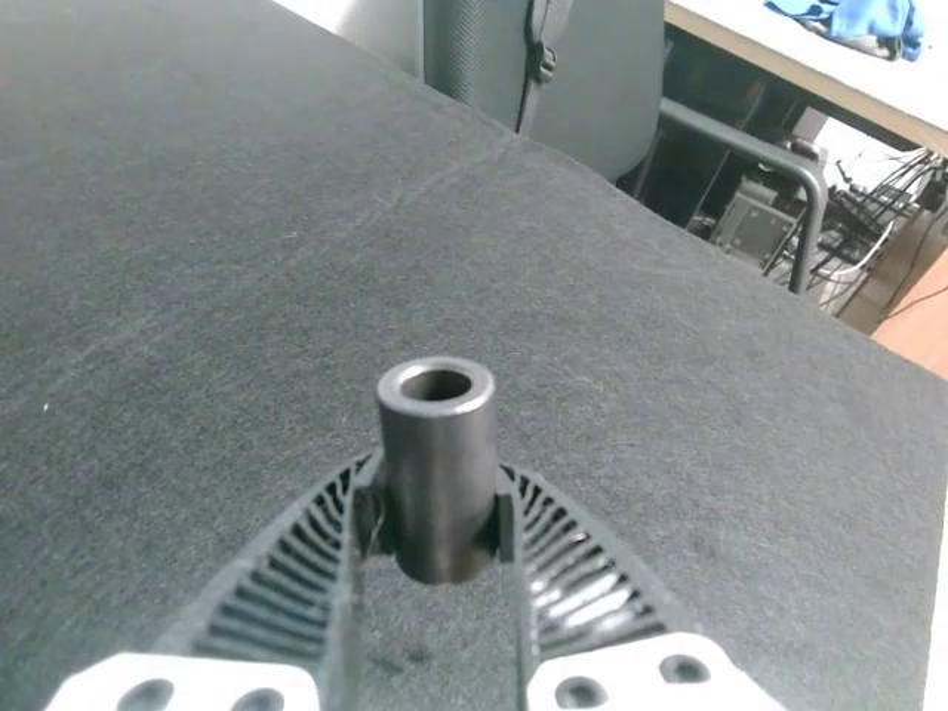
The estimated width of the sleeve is 0.8 in.
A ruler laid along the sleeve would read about 1.6 in.
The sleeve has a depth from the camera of 4.1 in.
